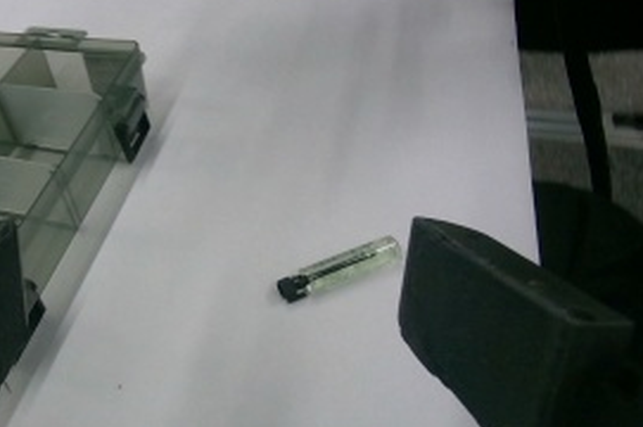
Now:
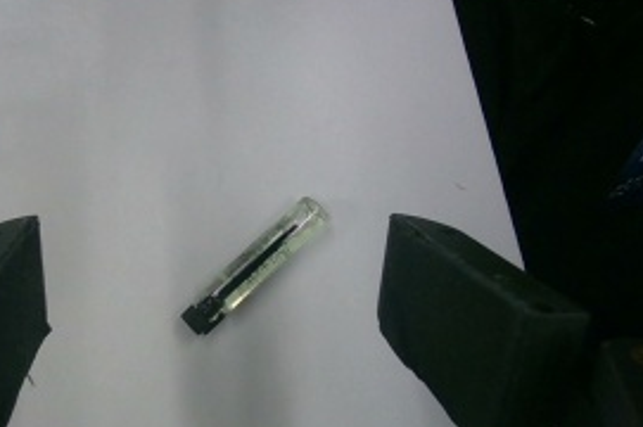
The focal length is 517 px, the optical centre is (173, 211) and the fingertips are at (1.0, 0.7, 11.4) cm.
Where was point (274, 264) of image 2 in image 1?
[351, 274]
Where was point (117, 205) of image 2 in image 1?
[250, 210]
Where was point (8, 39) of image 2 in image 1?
[208, 102]
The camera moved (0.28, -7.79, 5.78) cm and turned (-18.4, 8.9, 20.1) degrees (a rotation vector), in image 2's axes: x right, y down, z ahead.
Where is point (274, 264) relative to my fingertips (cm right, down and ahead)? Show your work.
Match in image 1: (351, 274)
Lens distortion: small
With the camera's turn undone = (351, 274) rotated by (18.4, -8.9, -20.1) degrees = (251, 59)
Shift in y = 59 - 264 = -205 px
Pixels from centre = 59 - 211 = -152 px
Depth = (focal length × move down - pixels from centre × move ahead) / shift = (517 × (-7.79) - (-152) × 5.78) / (-205) = (-4027.43 - (-878.56)) / (-205) = -3148.87 / (-205) = 15.4 cm
Right of the camera = (x - centre x) × depth / focal length = (274 - 173) × 15.4 / 517 = 3.0 cm
Down from the camera = (y - centre y) × depth / focal length = (264 - 211) × 15.4 / 517 = 1.6 cm
Offset = (right, down, depth) - fingertips = (3.0, 1.6, 15.4) - (1.0, 0.7, 11.4) = (2.0, 0.9, 4.0) cm
Between the fingers? no
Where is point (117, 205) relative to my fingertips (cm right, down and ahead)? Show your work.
Match in image 1: (250, 210)
Lens distortion: small
With the camera's turn undone = (250, 210) rotated by (18.4, -8.9, -20.1) degrees = (137, 28)
Shift in y = 28 - 205 = -177 px
Pixels from centre = 28 - 211 = -183 px
Depth = (focal length × move down - pixels from centre × move ahead) / shift = (517 × (-7.79) - (-183) × 5.78) / (-177) = (-4027.43 - (-1057.74)) / (-177) = -2969.69 / (-177) = 16.8 cm
Right of the camera = (x - centre x) × depth / focal length = (117 - 173) × 16.8 / 517 = -1.8 cm
Down from the camera = (y - centre y) × depth / focal length = (205 - 211) × 16.8 / 517 = -0.2 cm
Offset = (right, down, depth) - fingertips = (-1.8, -0.2, 16.8) - (1.0, 0.7, 11.4) = (-2.8, -0.9, 5.4) cm
Between the fingers? no
